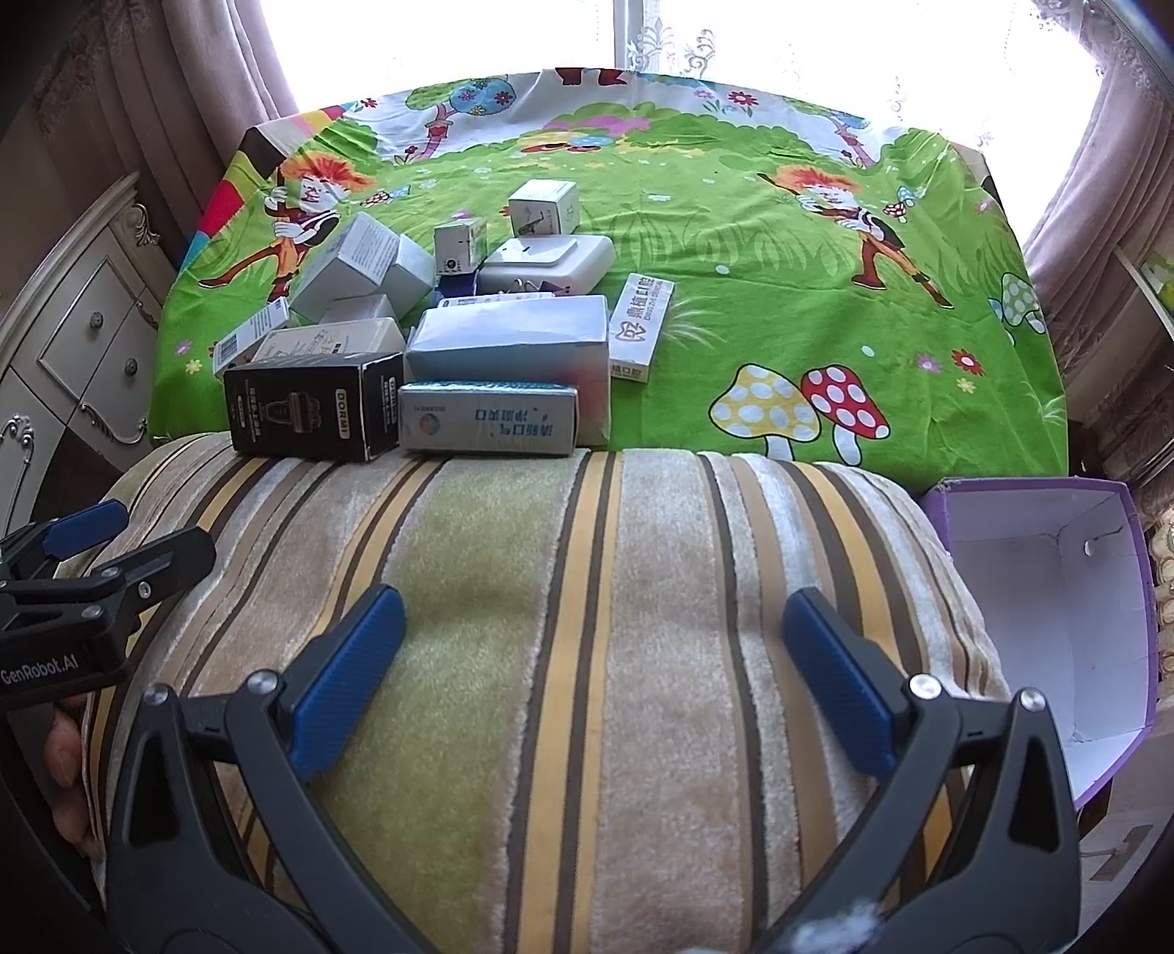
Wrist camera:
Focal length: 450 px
> Does sliding the slim white carton at pixel <643, 326> across to the blue-and-white box at pixel <489, 422> bring it closer to the camera or take it farther from the camera?
closer
> Is the blue-and-white box at pixel <489, 422> narrow enough for the fingers, given they open to 0.054 m? Return a boolean.
True
> What 3D move in camera directions (left/right, up/down, forward/back) takes the larger pale box at pixel <514, 341> to the position of the blue-and-white box at pixel <489, 422>? Measure in meters. Round it. Positive means right and up and forward.
[-0.01, -0.03, -0.02]
